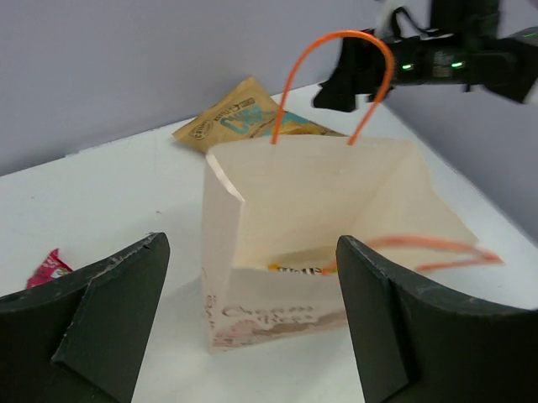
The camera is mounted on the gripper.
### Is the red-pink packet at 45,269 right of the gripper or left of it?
left

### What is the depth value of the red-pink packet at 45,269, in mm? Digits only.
424

